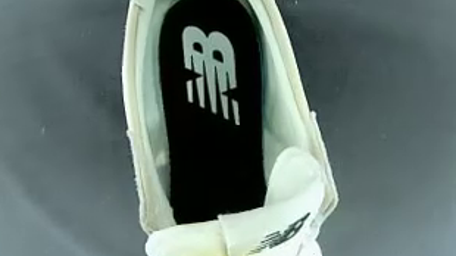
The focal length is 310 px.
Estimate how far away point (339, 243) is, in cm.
23.6
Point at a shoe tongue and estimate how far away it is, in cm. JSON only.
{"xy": [264, 236], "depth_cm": 11.1}
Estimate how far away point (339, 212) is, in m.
0.232
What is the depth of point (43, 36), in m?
0.206
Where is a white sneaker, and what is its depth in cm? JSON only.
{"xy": [218, 118], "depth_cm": 18.1}
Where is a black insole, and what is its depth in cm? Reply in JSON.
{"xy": [209, 41], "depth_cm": 17.0}
